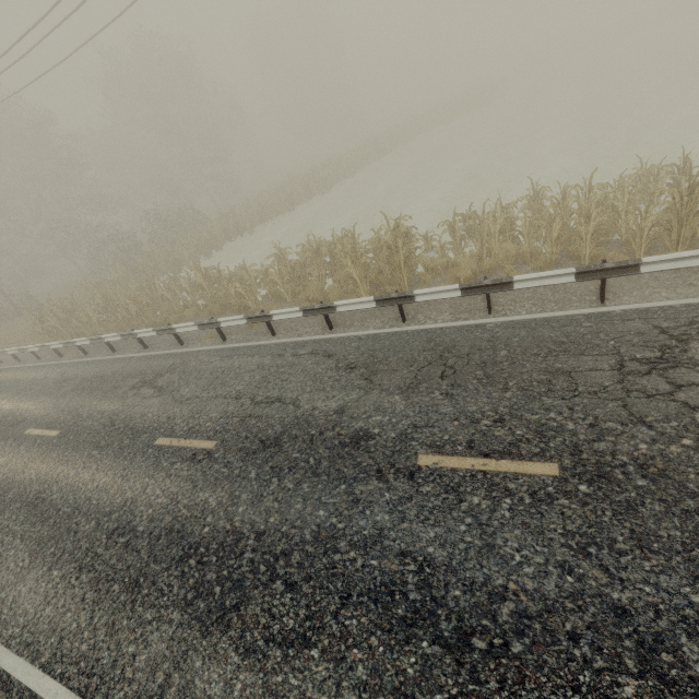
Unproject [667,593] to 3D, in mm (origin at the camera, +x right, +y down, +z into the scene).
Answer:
(2870, 2200, 3150)

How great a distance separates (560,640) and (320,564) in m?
2.59

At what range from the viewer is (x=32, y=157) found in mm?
29016

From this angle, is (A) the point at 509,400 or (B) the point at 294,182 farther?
(B) the point at 294,182

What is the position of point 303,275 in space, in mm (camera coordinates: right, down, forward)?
(-1801, -2861, 13562)

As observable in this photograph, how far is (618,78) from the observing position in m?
28.2

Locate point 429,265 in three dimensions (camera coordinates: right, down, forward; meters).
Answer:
(2.34, -2.44, 10.20)

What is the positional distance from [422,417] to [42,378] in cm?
1555

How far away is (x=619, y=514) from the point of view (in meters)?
3.74

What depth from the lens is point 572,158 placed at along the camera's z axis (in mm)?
16562

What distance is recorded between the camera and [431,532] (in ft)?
13.9

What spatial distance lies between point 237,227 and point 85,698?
25091mm

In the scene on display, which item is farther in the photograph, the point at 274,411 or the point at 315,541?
the point at 274,411

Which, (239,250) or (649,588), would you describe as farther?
(239,250)

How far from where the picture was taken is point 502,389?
222 inches

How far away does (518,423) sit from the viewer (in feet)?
16.5

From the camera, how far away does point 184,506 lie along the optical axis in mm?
5906

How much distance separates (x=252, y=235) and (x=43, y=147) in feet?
70.6

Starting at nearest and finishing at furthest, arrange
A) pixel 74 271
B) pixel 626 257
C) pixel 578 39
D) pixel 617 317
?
1. pixel 617 317
2. pixel 626 257
3. pixel 74 271
4. pixel 578 39

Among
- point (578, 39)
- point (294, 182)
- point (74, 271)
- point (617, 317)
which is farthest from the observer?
point (578, 39)

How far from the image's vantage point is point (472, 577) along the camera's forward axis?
3.74m
